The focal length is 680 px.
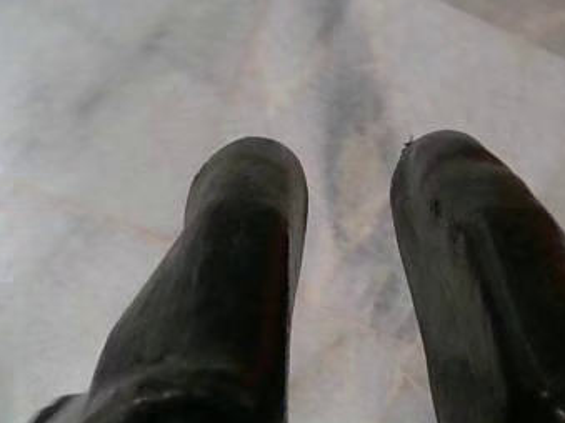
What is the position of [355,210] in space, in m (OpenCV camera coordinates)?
(0.068, 0.000, 0.638)

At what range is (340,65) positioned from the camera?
640mm

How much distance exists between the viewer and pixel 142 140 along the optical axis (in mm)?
626

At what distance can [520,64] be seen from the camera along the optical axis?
2.153 feet

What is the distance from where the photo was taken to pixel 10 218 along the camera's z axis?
0.619 metres

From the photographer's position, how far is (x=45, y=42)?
62.3 cm

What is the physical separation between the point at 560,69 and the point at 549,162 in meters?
0.094

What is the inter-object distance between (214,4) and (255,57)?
0.061 metres

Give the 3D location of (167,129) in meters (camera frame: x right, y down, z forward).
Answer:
(-0.106, -0.075, 0.628)

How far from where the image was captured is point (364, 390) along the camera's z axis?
627 mm

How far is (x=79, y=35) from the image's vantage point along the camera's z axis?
62.5 cm

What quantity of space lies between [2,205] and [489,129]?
1.513 feet

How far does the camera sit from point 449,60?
0.649 m

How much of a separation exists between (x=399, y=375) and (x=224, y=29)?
1.195 feet

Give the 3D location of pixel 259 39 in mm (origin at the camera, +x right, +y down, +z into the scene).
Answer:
(-23, -160, 634)

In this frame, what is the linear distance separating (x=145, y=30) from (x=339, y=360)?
353 mm

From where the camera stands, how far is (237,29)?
633mm

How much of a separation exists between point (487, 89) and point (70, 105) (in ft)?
1.290
